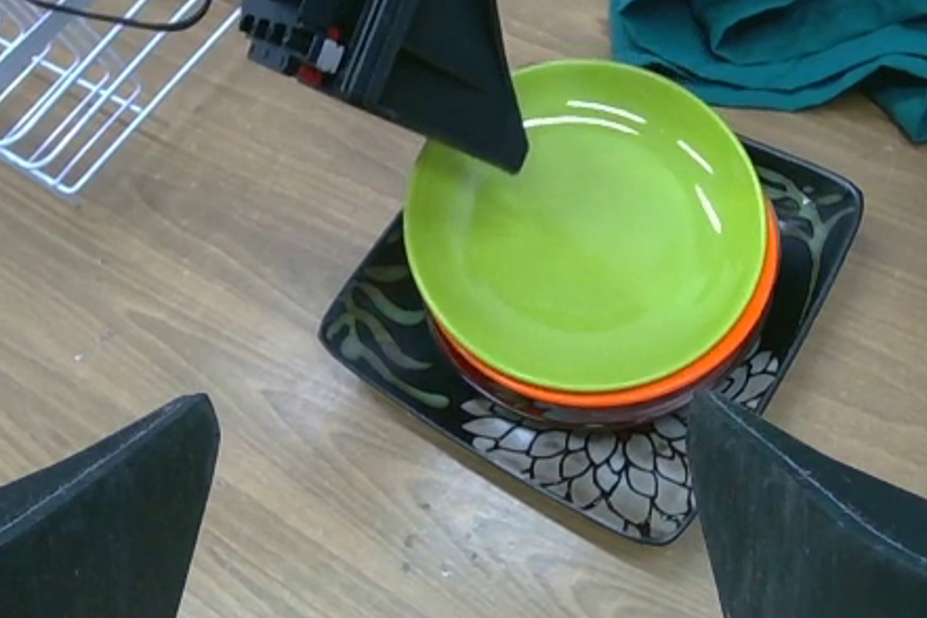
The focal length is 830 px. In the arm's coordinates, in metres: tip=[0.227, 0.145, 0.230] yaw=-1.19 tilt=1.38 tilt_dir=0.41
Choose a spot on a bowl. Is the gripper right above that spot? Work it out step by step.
Bowl: pixel (589, 270)
Going straight down, the gripper lands at: (561, 608)
Error right in the picture ≈ 0.024 m
Error up in the picture ≈ 0.129 m
Picture right, in the arm's axes = (cos(yaw), sin(yaw)) = (cos(-1.19), sin(-1.19)) = (0.372, -0.928)
Picture up, in the arm's axes = (-sin(yaw), cos(yaw)) = (0.928, 0.372)
Move = error right × picture right + error up × picture up = 0.024 × (0.372, -0.928) + 0.129 × (0.928, 0.372) = (0.129, 0.026) m
Goal = tip + move = (0.227, 0.145) + (0.129, 0.026) = (0.356, 0.171) m
Distance to move = √(0.129² + 0.026²) = 0.132 m
Lined up (within 0.02 m)? 0.132 ≥ 0.02, so no
